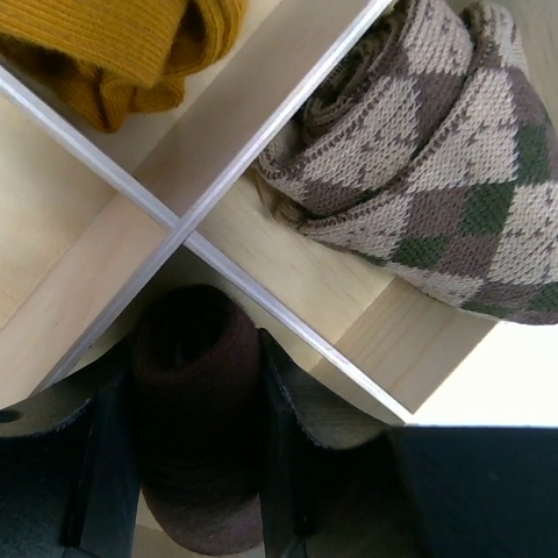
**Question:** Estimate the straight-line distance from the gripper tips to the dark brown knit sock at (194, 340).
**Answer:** Roughly 0.018 m

